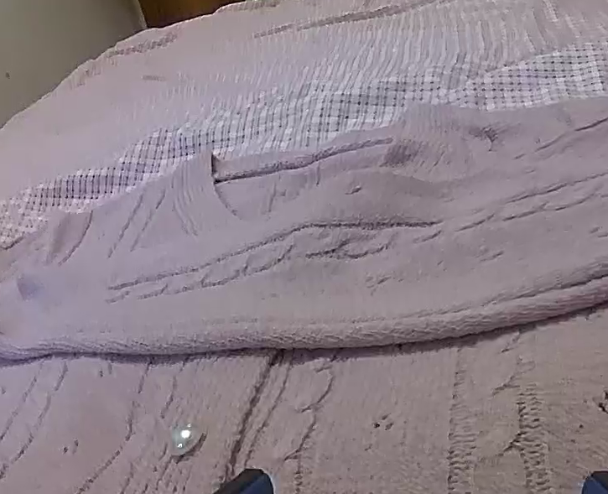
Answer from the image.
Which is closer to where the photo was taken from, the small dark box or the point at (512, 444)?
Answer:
Not in view.
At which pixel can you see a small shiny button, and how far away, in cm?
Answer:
(184, 439), 21.3 cm
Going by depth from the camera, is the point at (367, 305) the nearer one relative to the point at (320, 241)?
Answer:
Yes.
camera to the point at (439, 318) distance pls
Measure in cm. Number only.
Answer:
22.4
